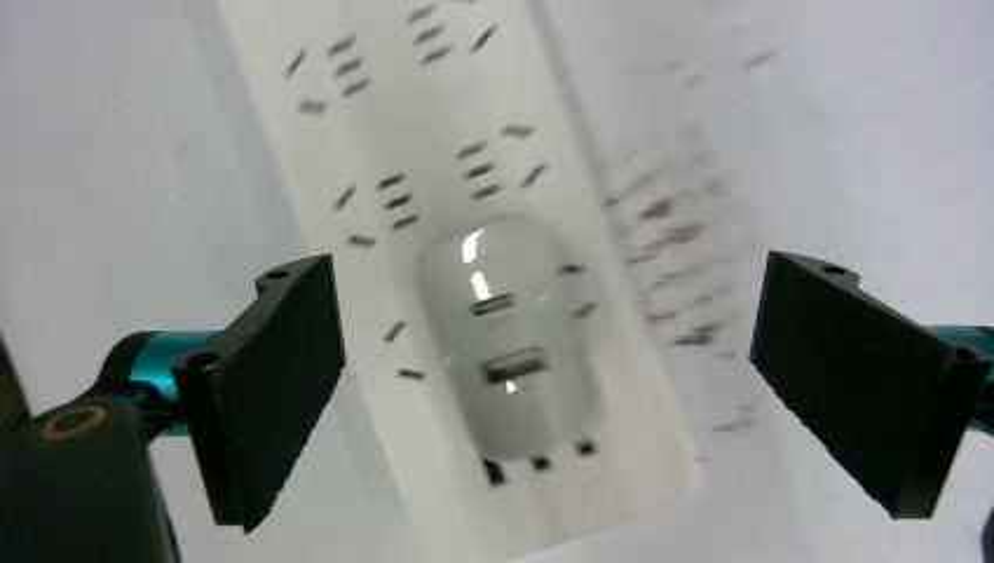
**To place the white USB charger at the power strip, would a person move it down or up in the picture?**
up

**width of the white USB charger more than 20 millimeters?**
yep

